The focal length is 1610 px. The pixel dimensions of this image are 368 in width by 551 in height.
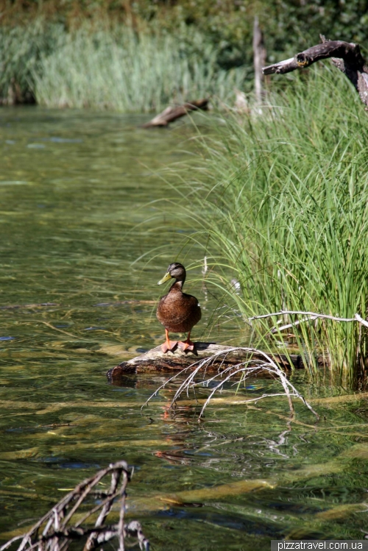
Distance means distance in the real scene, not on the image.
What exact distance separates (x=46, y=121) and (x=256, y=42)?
6692 mm

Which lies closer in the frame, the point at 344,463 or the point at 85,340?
the point at 344,463

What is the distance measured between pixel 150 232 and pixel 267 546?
41.5ft

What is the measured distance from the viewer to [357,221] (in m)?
9.11

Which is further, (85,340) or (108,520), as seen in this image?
(85,340)

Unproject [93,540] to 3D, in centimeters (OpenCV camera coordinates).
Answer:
(-27, 80, 487)

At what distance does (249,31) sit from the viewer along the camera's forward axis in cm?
4041

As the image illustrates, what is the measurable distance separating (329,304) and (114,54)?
113ft

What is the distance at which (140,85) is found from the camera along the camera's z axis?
4269 cm

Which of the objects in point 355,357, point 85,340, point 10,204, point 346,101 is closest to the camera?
point 355,357

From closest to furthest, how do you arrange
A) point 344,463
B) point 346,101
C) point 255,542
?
point 255,542, point 344,463, point 346,101

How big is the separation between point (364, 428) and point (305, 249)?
175 cm

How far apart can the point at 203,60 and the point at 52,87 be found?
16.2 ft

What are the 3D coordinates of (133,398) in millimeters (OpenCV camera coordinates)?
(-277, 674, 8852)

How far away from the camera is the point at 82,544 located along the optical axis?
5.88 metres

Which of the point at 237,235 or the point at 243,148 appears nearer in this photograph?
the point at 237,235

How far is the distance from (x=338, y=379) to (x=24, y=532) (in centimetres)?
366

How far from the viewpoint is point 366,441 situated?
7.61m

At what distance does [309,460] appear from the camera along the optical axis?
7.16 meters

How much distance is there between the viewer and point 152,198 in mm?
21687

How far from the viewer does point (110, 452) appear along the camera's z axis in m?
7.32

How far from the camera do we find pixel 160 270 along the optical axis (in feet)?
49.1

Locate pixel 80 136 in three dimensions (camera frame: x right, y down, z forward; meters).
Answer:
(-2.22, -2.99, 34.66)
